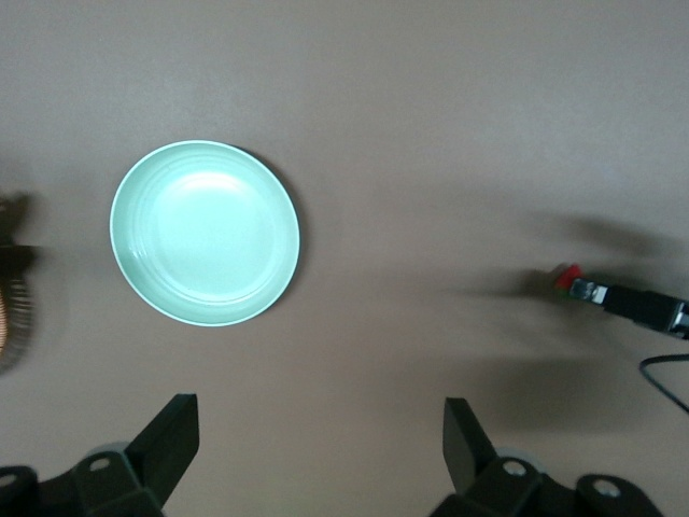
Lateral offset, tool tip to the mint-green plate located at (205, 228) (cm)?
left 14.6 centimeters
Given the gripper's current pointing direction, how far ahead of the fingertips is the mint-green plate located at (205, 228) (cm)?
29.8 centimeters
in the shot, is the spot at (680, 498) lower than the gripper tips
yes
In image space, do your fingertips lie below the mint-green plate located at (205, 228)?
yes
